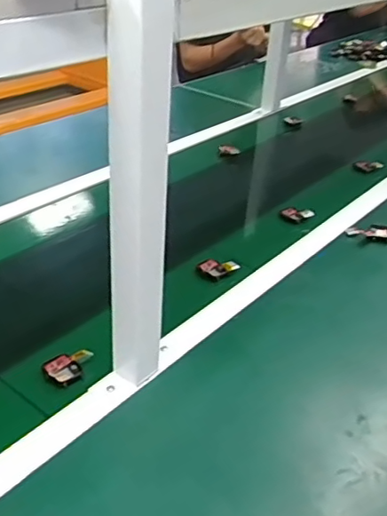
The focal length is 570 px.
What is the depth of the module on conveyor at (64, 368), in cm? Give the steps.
Opposite edges: (45, 378), (93, 353)
Real size ≈ 6.4 cm
Apparent size = √((93 − 45)² + (378 − 353)²) = 54 px
Depth = focal length × real size ÷ apparent size = 570 × 6.4 ÷ 54 = 67.6 cm
